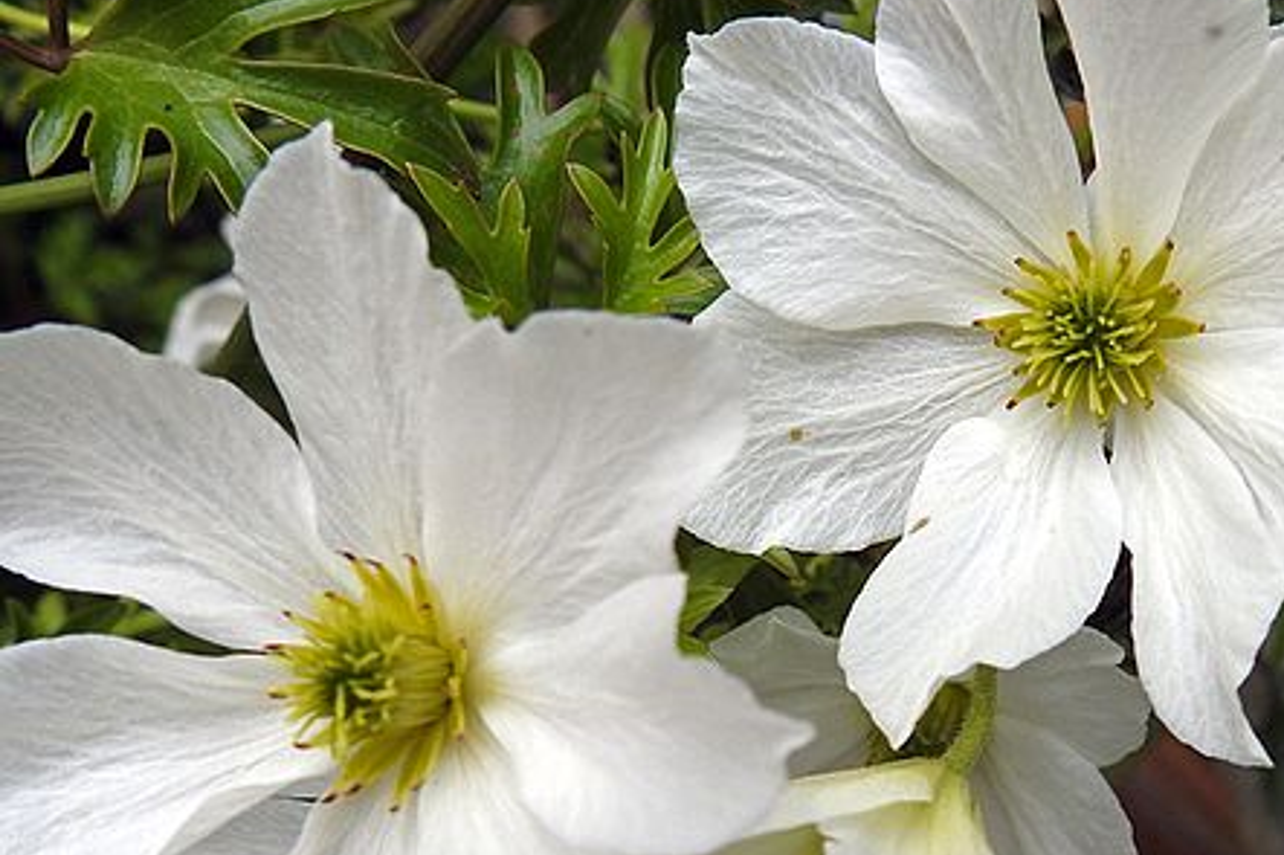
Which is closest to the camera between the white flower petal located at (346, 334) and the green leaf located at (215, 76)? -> white flower petal
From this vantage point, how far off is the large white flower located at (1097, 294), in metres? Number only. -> 0.221
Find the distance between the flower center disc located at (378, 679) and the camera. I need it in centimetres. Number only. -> 21.1
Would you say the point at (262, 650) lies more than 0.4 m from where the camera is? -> No.
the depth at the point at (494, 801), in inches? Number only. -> 8.1
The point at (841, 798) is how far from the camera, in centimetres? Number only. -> 20.6
